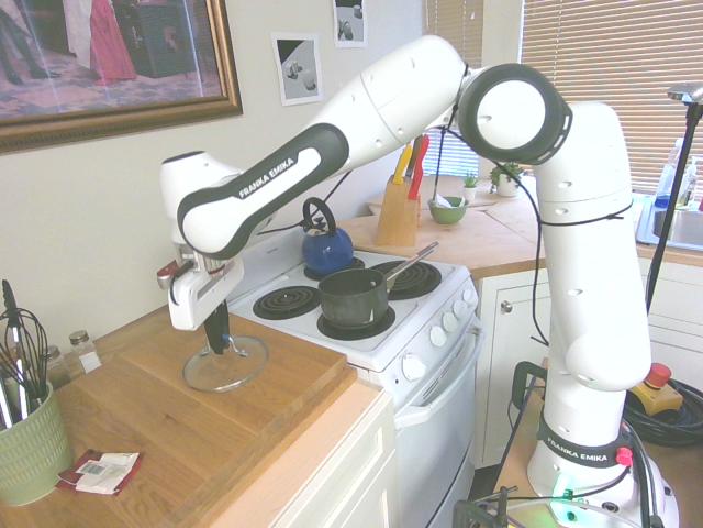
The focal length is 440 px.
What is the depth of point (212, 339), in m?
0.792
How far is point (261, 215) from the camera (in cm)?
57.5
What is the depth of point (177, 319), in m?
0.680
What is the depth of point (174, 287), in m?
0.657
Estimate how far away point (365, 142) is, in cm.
56.5
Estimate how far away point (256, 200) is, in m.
0.568
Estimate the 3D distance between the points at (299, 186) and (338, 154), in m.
0.064
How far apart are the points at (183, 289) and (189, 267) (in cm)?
4.2
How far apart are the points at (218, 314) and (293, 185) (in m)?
0.328
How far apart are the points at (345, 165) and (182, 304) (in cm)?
32.8
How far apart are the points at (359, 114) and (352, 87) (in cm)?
4.0
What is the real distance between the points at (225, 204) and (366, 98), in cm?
22.3
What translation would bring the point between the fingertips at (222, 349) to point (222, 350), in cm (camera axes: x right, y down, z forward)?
0.4, 0.0, -1.2
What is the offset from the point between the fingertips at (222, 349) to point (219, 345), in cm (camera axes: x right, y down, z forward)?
-0.1, -0.9, -1.7
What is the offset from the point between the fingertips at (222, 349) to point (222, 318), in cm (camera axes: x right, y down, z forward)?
0.7, -6.0, -2.4
